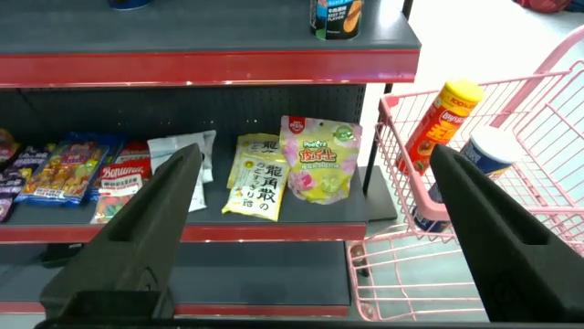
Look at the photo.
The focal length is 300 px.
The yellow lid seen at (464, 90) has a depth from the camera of 50 centimeters.
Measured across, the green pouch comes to 15 centimeters.
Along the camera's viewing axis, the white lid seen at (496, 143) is 42 centimeters out.
